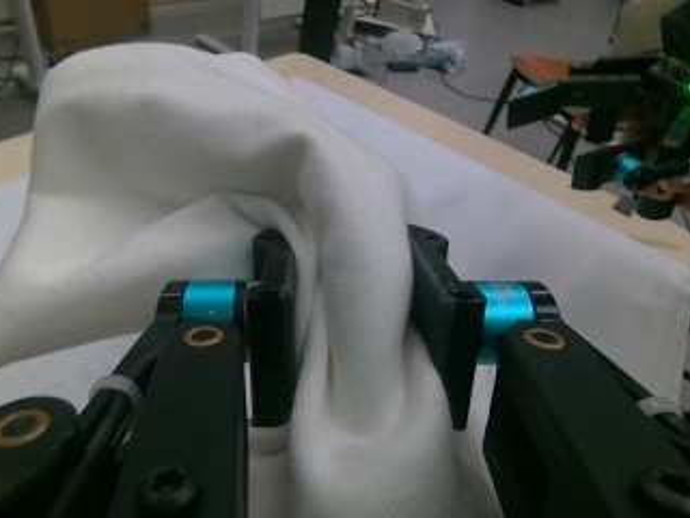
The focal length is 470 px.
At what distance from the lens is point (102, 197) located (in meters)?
0.114

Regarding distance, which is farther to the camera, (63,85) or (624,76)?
(624,76)

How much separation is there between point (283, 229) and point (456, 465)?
0.200 ft

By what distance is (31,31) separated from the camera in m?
1.511

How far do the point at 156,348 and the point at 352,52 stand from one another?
2.692 metres

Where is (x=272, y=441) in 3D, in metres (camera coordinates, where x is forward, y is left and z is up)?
(0.083, 0.013, -0.033)

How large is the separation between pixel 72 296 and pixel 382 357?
66 mm

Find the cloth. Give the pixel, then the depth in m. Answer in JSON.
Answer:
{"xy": [203, 162], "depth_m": 0.115}

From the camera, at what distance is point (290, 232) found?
11.0 centimetres

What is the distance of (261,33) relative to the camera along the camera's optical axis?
256.7cm

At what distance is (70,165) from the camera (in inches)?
4.32

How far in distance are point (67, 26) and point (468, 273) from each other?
2.249 m

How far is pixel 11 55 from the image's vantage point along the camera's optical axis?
72.32 inches

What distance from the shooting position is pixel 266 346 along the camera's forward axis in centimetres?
8.2

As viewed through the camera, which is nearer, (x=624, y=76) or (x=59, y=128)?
(x=59, y=128)

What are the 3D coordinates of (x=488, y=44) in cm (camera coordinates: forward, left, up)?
(320.5, -95.0, 143.4)

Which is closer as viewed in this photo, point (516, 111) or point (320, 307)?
point (320, 307)

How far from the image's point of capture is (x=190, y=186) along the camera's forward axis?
0.379 ft
